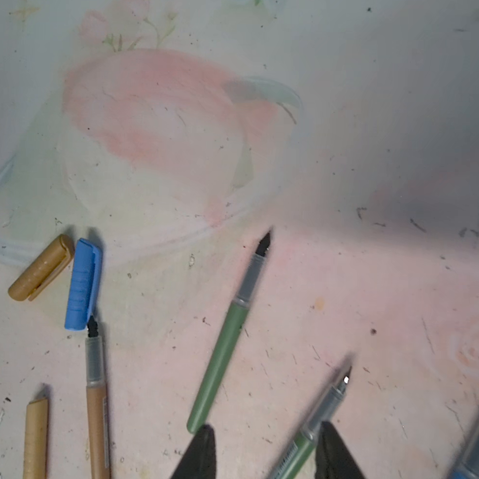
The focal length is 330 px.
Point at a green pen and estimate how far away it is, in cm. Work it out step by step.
Location: (238, 312)
Endpoints: (191, 433), (268, 231)
Apparent size = sqrt((268 - 191)**2 + (433 - 231)**2) = 216 px
True size ~ 12.5 cm
Distance from the camera = focal length * true size / apparent size = 330 * 12.5 / 216 = 19.1 cm
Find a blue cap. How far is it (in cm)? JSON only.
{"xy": [88, 255], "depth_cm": 22.6}
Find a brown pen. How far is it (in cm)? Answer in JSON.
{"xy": [98, 423], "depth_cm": 21.8}
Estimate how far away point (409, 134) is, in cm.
18.5
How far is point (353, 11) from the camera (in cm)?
19.7
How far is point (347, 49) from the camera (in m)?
0.20
